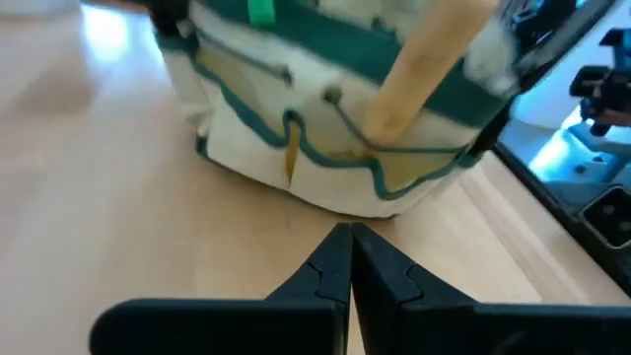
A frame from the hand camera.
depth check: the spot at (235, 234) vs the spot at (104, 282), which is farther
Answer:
the spot at (235, 234)
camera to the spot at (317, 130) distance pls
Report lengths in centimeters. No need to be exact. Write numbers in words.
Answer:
eighteen centimetres
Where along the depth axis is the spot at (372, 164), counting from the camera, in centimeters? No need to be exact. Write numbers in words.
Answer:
nineteen centimetres
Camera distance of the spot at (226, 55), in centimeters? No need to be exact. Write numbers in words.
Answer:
seventeen centimetres
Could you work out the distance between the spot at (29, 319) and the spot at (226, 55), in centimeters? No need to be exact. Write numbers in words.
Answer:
sixteen centimetres
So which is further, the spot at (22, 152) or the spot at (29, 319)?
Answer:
the spot at (22, 152)
